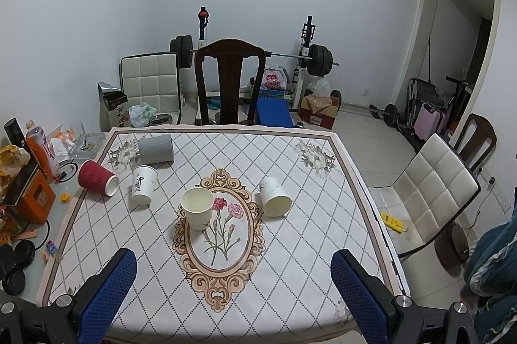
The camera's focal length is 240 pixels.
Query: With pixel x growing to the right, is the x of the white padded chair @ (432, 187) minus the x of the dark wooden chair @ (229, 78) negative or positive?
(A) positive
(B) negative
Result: A
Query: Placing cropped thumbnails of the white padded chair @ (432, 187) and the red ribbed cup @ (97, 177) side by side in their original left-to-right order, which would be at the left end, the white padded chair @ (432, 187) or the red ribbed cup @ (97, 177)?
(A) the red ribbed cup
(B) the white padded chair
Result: A
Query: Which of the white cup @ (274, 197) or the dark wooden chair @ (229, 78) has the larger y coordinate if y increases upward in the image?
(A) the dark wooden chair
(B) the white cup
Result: A
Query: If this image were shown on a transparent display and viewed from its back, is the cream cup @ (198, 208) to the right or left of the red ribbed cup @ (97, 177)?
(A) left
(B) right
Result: A
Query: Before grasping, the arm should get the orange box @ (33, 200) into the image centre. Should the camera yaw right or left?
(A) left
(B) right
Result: A
